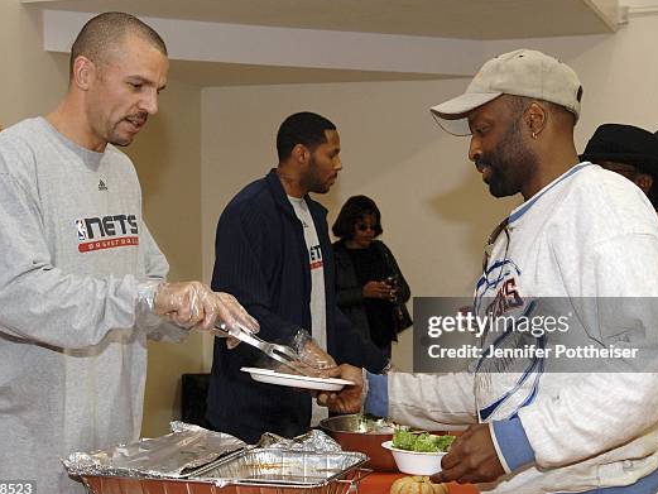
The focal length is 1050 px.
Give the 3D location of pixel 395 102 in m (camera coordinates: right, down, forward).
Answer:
(0.42, -0.91, 6.59)

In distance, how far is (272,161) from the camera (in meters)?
6.76

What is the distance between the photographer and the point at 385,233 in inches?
262

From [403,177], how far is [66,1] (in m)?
2.56

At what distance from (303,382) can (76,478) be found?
467 mm

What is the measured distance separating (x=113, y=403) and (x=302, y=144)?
191 cm

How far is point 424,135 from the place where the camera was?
6.52 metres

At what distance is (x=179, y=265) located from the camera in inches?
262

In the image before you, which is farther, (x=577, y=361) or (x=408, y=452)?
(x=408, y=452)

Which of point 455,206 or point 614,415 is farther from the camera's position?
point 455,206

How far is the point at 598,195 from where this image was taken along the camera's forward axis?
1.65 metres

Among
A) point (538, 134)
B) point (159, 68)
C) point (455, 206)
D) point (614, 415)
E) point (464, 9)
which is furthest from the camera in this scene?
point (455, 206)

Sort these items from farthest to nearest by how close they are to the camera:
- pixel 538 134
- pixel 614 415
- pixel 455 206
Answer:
pixel 455 206, pixel 538 134, pixel 614 415

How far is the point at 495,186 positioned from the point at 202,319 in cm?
59

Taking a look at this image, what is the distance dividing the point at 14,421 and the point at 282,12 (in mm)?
3539

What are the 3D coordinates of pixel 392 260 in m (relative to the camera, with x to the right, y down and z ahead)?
(0.37, 0.08, 6.07)

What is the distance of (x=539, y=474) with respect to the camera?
1.70m

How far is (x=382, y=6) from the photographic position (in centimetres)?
507

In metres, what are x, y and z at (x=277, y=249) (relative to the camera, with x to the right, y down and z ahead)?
(-0.17, 0.01, 3.44)

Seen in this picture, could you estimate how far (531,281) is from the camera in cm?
172

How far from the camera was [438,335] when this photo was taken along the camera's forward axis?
2.51 meters

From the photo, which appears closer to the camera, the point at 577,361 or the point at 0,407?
the point at 577,361

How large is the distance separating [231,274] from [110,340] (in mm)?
1263
